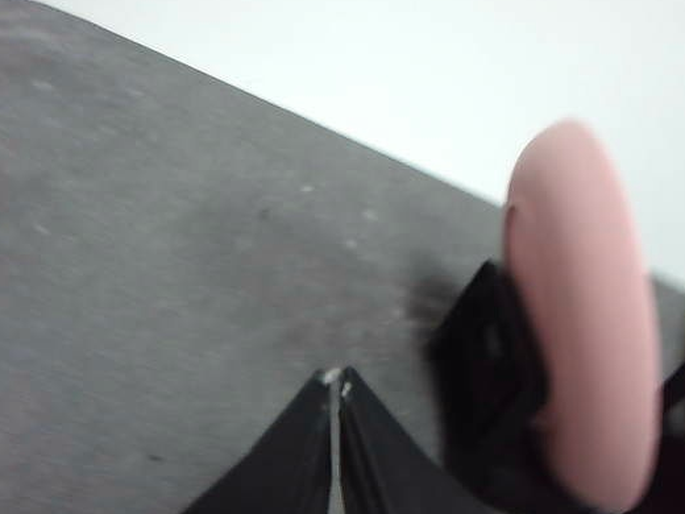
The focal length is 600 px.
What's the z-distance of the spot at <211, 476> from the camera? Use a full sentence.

The spot at <211, 476> lies at roughly 25.8 cm from the camera.

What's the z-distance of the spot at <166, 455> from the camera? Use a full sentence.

The spot at <166, 455> lies at roughly 25.7 cm from the camera.

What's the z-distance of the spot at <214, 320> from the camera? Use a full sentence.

The spot at <214, 320> lies at roughly 34.1 cm from the camera.

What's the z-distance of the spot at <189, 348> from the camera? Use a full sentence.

The spot at <189, 348> lies at roughly 31.4 cm from the camera.

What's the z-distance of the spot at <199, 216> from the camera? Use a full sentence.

The spot at <199, 216> lies at roughly 42.8 cm from the camera.

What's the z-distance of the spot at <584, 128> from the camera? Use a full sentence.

The spot at <584, 128> lies at roughly 27.7 cm from the camera.

